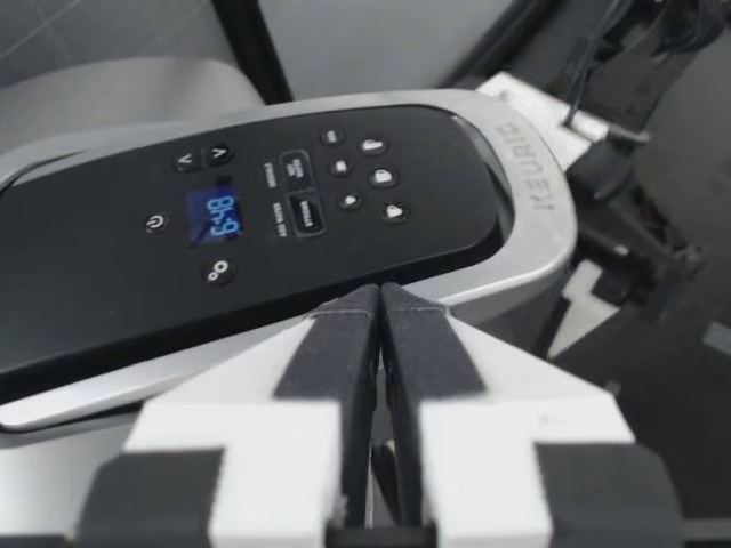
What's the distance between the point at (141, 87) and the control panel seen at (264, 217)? About 4.0 inches
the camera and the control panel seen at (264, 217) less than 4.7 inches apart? No
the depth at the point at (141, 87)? About 11.6 inches
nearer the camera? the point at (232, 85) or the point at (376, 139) The point at (376, 139)
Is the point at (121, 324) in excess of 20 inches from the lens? No
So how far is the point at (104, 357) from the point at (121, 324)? About 0.4 inches
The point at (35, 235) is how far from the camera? About 9.5 inches
